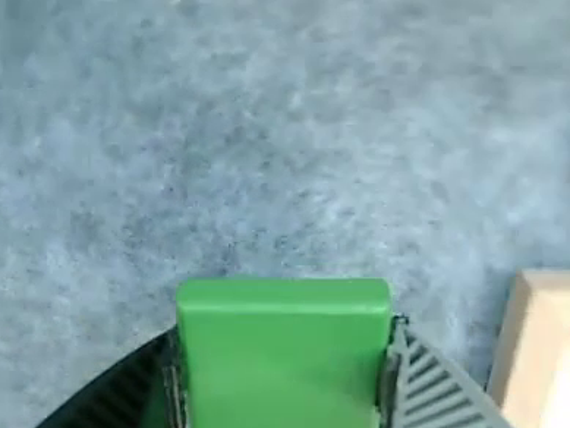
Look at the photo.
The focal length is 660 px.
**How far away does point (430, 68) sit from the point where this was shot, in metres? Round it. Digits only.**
0.13

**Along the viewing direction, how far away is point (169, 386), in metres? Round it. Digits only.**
0.12

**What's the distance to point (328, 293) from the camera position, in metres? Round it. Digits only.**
0.12

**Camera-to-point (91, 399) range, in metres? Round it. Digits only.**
0.10

